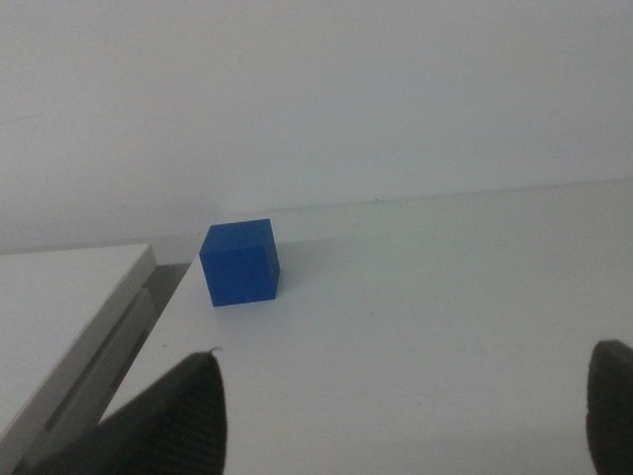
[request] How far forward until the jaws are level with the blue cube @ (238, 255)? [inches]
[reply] 13 inches
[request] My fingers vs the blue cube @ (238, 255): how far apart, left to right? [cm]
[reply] 12 centimetres to the left
